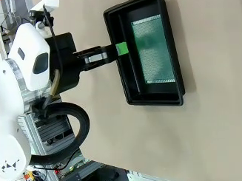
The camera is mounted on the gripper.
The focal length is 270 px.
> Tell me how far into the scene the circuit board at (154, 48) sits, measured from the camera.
46.6 cm
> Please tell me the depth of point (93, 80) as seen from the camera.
64.0 cm
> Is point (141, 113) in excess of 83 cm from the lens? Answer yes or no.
No
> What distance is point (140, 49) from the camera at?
49.3 cm
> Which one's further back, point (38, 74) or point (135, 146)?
Point (135, 146)
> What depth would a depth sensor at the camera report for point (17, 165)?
33.8 cm
